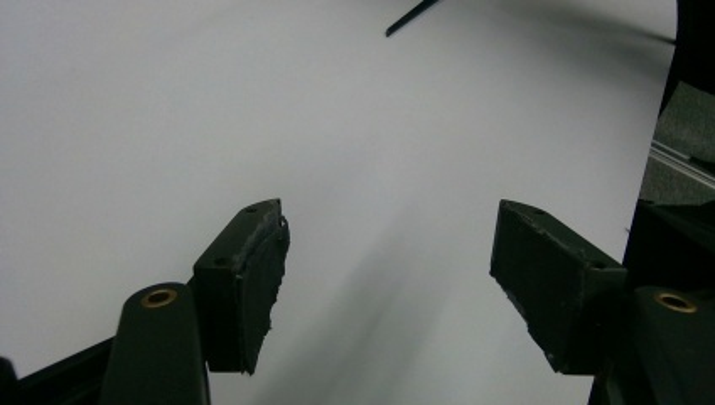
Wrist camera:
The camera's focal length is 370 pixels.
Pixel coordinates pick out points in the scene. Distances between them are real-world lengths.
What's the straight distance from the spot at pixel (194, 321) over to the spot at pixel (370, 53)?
about 25.4 centimetres

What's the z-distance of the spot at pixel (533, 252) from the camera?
about 8.5 centimetres

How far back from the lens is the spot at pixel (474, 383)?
about 16.1 centimetres

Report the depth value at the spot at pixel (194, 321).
about 6.0 centimetres

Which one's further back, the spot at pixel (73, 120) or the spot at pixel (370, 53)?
the spot at pixel (370, 53)

